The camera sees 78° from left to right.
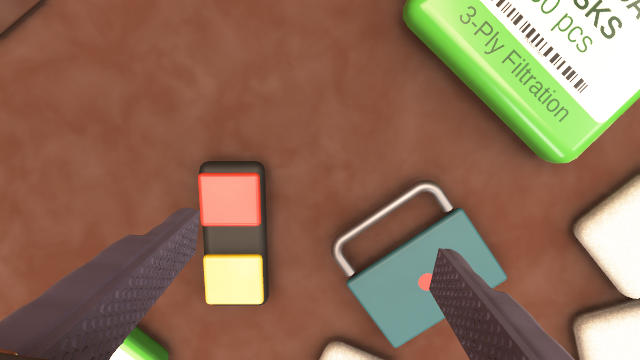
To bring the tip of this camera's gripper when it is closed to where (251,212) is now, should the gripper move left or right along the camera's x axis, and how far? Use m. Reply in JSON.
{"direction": "left", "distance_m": 0.054}

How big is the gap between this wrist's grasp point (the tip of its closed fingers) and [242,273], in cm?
14.6

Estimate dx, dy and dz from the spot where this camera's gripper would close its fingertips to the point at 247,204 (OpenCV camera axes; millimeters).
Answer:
(-57, -17, 113)

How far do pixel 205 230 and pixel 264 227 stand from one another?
0.163 feet

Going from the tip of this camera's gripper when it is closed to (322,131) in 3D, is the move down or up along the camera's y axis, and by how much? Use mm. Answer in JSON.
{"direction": "up", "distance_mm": 78}

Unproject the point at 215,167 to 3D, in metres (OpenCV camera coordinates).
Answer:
(-0.086, -0.010, 0.322)

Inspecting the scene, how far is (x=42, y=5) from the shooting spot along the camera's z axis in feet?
1.028

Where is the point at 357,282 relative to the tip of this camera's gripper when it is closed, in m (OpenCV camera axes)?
(0.034, 0.053, 0.137)

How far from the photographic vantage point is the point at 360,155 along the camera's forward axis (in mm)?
337

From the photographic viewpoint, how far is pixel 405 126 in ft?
1.090

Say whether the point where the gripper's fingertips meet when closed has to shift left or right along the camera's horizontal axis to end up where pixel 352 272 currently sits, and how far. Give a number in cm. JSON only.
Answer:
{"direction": "right", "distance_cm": 3.0}

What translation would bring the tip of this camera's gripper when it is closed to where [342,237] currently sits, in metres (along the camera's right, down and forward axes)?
(0.021, 0.012, 0.127)

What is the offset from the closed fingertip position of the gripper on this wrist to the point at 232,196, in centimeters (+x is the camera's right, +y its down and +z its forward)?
(-6.9, -2.3, 11.2)

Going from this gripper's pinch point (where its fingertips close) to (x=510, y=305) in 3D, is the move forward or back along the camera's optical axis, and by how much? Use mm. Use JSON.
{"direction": "back", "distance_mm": 57}

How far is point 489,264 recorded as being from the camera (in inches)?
13.36

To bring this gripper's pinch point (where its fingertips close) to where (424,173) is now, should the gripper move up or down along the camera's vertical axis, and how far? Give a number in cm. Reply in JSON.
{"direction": "up", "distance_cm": 4.2}

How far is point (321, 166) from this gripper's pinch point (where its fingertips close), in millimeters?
142

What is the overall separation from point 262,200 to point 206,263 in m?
0.070

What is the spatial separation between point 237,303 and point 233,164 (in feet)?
0.391

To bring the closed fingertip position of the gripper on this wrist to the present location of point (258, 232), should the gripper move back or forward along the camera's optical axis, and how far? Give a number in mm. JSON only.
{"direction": "forward", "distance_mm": 127}
